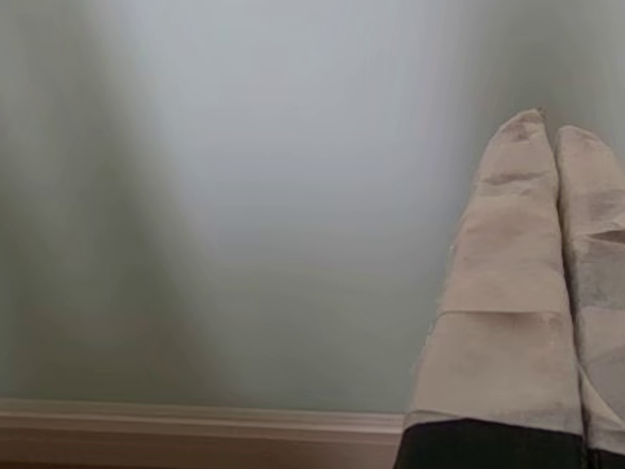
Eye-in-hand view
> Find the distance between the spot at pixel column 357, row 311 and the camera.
Roughly 32.6 inches.
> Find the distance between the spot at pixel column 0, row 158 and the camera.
Roughly 30.8 inches.
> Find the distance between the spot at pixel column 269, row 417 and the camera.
Roughly 37.5 inches.
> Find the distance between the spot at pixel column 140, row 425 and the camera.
Roughly 38.6 inches.
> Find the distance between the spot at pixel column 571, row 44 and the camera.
Roughly 23.9 inches.
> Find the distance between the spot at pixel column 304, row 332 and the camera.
Roughly 33.8 inches.
